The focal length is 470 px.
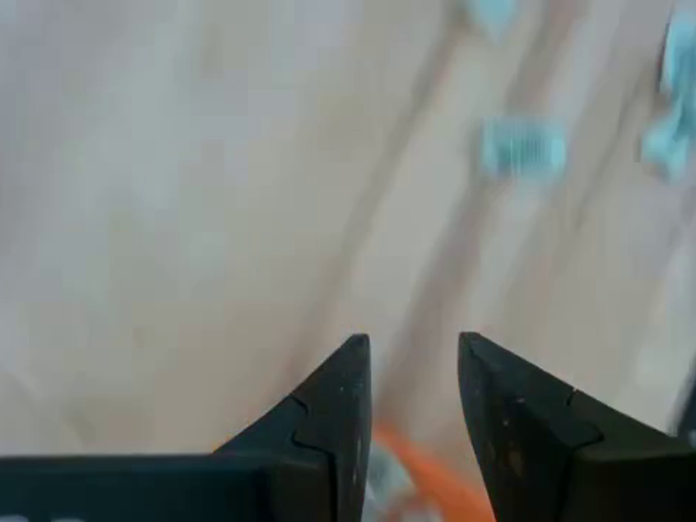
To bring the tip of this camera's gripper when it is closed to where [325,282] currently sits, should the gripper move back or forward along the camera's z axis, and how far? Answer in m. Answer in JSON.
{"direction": "forward", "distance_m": 0.132}

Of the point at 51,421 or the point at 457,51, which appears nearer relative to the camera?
the point at 51,421

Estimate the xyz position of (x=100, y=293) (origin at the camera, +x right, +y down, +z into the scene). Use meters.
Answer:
(-0.116, 0.015, 0.224)

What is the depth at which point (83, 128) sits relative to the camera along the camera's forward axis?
22.4 cm

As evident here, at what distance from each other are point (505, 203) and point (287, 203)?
0.119m

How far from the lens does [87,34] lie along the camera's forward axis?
0.225m

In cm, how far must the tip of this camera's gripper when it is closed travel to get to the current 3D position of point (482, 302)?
15.6

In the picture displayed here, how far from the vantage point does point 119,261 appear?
0.226 metres

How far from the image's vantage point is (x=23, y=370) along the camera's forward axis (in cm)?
21.8

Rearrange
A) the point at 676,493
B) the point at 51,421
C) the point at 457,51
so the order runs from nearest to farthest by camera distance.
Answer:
the point at 676,493
the point at 51,421
the point at 457,51

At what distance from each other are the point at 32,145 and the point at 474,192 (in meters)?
0.217

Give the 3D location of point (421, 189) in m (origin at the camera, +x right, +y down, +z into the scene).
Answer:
(0.039, -0.038, 0.249)

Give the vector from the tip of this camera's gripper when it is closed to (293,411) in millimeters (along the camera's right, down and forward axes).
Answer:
(-23, 2, -40)

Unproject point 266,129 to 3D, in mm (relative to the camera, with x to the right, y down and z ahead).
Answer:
(-41, -66, 237)

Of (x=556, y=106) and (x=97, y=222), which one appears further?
(x=556, y=106)

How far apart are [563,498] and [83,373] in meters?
0.223

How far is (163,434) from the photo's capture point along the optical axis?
0.744ft

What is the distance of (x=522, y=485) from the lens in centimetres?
7.2

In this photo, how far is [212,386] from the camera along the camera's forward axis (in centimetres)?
23.1

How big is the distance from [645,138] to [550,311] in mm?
119

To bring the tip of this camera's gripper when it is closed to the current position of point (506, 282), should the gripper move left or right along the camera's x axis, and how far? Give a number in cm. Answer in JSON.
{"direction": "right", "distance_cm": 7.3}

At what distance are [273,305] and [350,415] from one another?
17.1cm

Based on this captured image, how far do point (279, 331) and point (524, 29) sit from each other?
0.703ft

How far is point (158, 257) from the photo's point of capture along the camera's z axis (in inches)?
8.99

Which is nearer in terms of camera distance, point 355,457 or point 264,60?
point 355,457

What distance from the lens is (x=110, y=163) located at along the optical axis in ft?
0.741

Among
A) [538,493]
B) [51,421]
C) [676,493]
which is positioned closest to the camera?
[676,493]
